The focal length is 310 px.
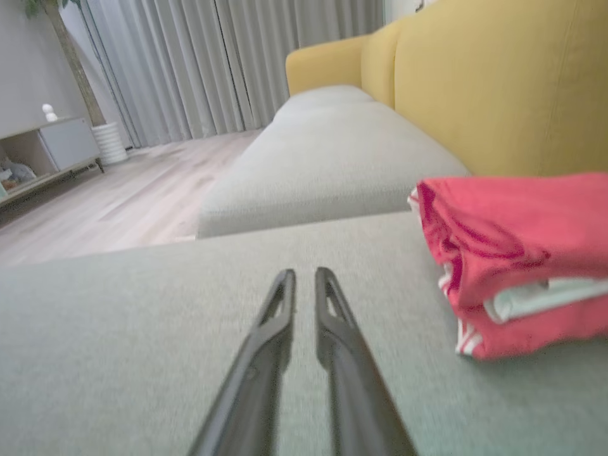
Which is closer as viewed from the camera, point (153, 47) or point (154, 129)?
point (153, 47)

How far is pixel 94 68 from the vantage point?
3308mm

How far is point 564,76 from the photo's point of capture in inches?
16.48

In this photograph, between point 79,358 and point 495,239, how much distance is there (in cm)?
29.4

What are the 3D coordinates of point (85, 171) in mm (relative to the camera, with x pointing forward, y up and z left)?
(2965, 539, 2075)

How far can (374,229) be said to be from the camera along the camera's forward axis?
35.0 cm

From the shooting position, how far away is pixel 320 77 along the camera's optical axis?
262.0 cm

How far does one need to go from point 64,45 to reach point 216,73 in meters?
1.314

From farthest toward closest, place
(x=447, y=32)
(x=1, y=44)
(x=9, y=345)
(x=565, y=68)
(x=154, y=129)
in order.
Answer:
(x=154, y=129) > (x=1, y=44) > (x=447, y=32) > (x=565, y=68) > (x=9, y=345)

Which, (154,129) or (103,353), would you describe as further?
(154,129)

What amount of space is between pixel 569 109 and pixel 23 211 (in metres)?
2.846

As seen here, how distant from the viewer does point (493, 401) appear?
15.5 cm

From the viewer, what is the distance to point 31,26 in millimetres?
2559

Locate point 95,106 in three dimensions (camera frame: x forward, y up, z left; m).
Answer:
(2.888, 1.115, 1.903)

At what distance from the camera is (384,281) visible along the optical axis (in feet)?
0.827

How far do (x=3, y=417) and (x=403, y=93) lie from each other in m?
1.370

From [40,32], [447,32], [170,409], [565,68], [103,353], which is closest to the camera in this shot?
[170,409]

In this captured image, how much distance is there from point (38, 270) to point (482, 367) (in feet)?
1.689

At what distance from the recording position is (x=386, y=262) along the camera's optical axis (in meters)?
0.277

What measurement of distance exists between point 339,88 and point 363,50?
34.6 cm

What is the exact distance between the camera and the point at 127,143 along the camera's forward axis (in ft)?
12.056

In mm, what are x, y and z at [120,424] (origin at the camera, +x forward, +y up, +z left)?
(170, -115, 108)

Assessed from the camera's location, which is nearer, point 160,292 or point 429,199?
point 429,199
